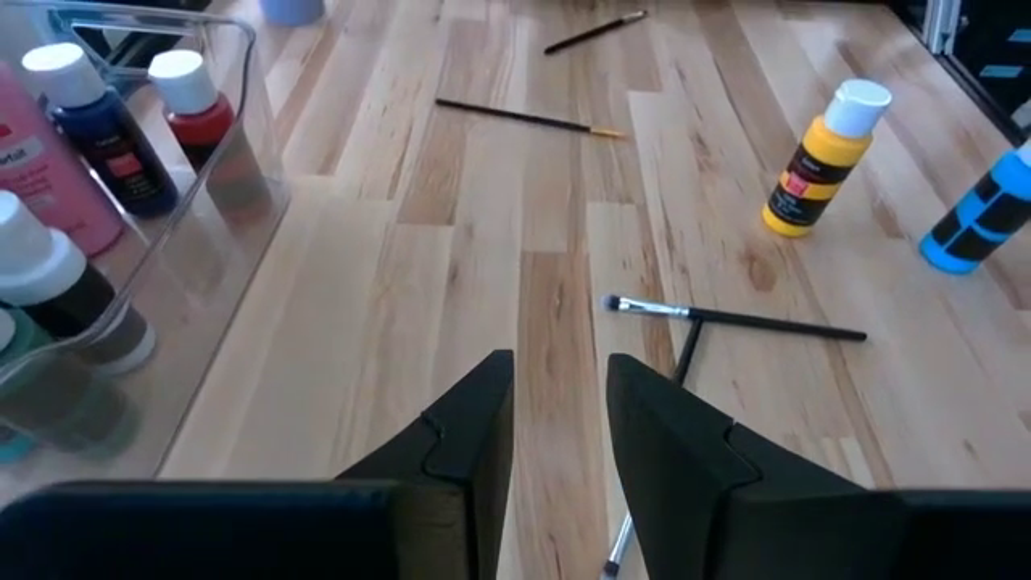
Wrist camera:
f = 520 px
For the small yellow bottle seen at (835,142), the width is 3.2 cm.
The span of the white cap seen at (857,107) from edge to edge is 2.5 cm.
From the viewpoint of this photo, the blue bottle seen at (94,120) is 27.9 cm away.
